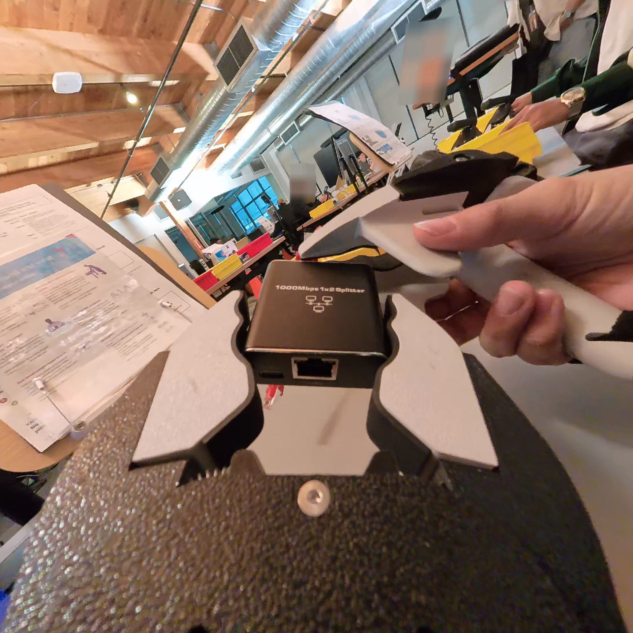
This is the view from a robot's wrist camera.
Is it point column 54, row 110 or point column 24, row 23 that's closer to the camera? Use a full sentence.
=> Comparing point column 54, row 110 and point column 24, row 23, the smaller distance from the camera belongs to point column 24, row 23.
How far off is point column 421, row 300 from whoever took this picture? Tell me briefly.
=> Point column 421, row 300 sits 6.1 inches from the camera.
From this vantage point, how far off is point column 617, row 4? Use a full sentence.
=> The distance between the lens and point column 617, row 4 is 24.1 inches.
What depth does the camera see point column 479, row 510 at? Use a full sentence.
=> The distance between the lens and point column 479, row 510 is 1.9 inches.
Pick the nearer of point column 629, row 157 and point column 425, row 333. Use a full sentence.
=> Looking at point column 629, row 157 and point column 425, row 333, what sits nearer the lens is point column 425, row 333.
